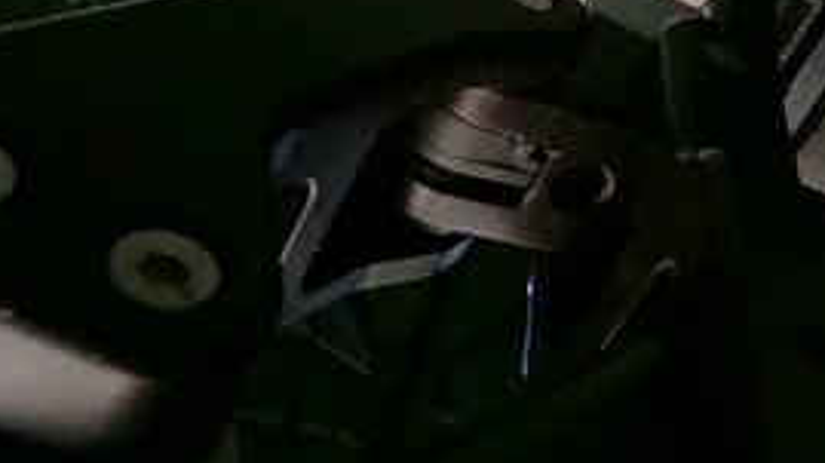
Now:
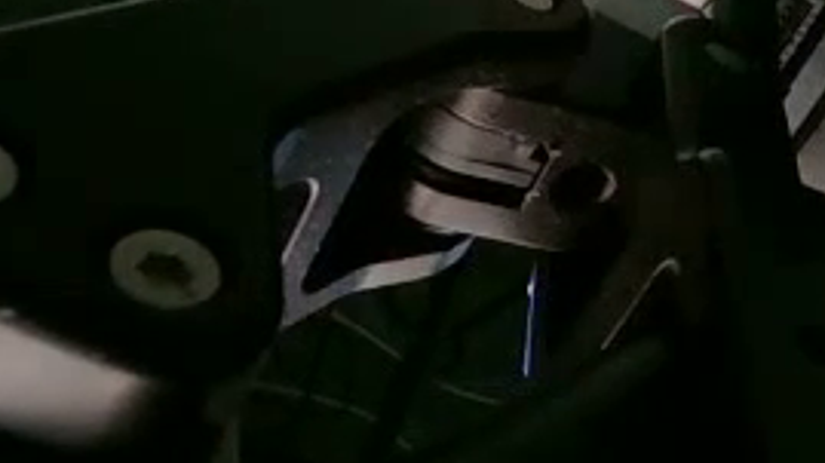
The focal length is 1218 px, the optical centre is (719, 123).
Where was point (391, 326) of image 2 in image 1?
[373, 361]
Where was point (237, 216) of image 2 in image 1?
on the gripper
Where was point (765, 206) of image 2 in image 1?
on the gripper
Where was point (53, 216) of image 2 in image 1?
on the gripper
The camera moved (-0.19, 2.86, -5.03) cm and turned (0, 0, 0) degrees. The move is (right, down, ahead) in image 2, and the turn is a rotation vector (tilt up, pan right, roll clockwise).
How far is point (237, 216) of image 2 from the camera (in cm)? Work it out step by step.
Same point in image 1: it moves with the camera, so can't triangulate
Estimated depth ≈ 7.7 cm
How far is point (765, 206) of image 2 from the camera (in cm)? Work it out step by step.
Same point in image 1: it moves with the camera, so can't triangulate
Estimated depth ≈ 9.9 cm
